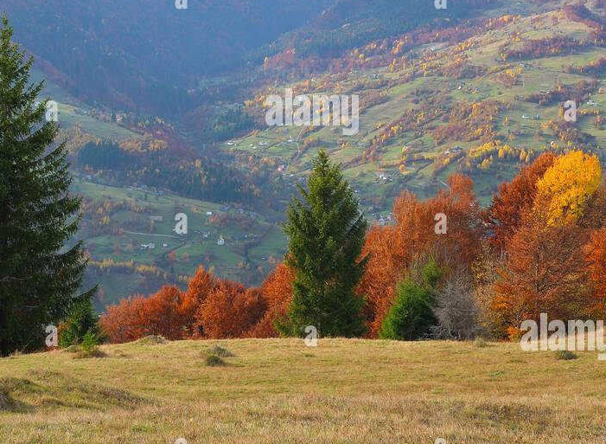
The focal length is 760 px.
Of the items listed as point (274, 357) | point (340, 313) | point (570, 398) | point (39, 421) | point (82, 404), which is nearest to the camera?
point (39, 421)

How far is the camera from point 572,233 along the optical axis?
59.1m

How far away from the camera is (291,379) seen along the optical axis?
30.0 meters

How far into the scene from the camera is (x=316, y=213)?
55.9 meters

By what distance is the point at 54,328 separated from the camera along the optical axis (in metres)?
41.7

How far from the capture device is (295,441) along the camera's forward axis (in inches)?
606

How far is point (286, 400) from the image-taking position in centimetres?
2222

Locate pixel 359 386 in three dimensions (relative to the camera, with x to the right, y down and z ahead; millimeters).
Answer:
(2116, 6107, 28971)

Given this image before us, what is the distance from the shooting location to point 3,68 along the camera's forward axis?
4070 centimetres

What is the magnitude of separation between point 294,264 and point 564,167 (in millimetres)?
35702

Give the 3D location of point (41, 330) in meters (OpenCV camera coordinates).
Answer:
(-13.55, 5.54, 40.00)

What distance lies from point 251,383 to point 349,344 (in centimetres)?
1193

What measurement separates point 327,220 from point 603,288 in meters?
24.3

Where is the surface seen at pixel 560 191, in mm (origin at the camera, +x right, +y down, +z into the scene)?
(25998, -3074, 75976)

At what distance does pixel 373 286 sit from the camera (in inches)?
3104

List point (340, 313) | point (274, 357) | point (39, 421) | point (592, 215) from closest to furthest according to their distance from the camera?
point (39, 421) → point (274, 357) → point (340, 313) → point (592, 215)

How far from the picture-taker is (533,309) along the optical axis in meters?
53.4

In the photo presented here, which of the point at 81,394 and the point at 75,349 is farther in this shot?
the point at 75,349

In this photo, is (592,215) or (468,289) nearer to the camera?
(468,289)

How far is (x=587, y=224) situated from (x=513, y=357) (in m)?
43.9

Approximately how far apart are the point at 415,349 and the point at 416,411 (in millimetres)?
16559

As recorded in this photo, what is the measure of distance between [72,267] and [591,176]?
54.1 metres
